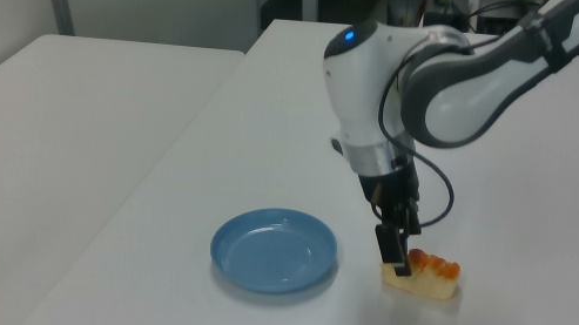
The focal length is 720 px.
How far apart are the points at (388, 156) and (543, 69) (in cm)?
21.0
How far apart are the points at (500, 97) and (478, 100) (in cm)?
2.6
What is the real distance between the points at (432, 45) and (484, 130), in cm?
11.8
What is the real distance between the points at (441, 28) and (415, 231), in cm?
32.2
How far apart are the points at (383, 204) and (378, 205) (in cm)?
0.8
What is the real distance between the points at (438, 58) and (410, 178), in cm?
19.1
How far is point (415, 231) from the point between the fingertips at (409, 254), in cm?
4.4
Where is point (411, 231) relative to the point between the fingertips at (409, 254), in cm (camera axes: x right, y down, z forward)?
1.1, -3.2, 2.9
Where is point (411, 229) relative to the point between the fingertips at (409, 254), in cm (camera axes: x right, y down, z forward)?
1.0, -3.5, 2.6
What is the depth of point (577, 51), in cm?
74.8
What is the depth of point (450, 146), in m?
0.801
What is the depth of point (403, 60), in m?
0.853
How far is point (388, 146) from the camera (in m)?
0.890
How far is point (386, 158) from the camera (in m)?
0.900
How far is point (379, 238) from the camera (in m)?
0.947
